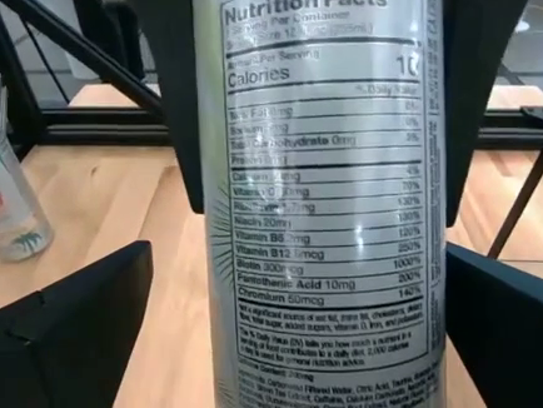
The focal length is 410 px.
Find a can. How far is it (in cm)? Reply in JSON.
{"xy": [327, 183], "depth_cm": 7.6}
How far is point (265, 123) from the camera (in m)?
0.078
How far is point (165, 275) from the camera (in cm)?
39.0
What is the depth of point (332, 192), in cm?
7.6
